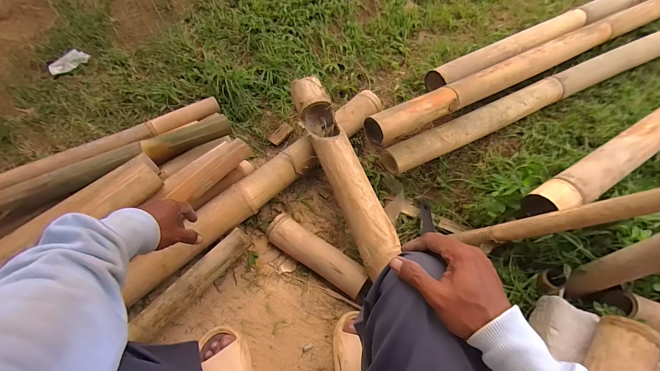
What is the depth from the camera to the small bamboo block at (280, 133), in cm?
92.0
